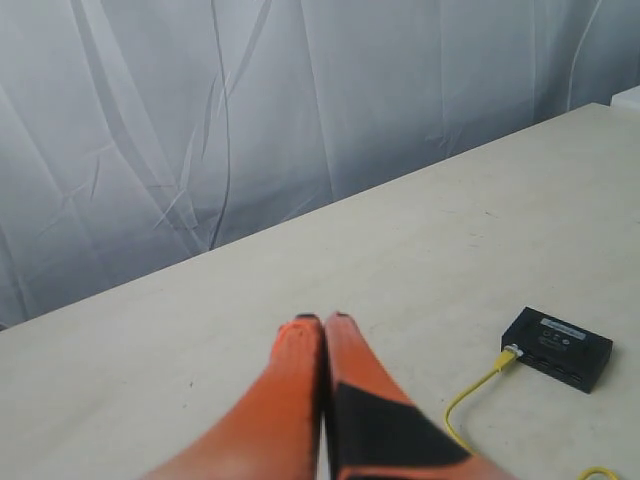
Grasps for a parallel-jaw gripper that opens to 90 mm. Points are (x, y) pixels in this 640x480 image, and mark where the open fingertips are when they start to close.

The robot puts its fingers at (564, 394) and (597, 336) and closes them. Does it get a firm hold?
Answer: Yes

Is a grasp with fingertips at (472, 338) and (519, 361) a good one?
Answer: No

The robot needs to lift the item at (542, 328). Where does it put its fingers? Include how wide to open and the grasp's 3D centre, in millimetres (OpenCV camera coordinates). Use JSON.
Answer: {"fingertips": [[484, 363], [517, 379]], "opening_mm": 32, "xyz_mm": [173, 145, 470]}

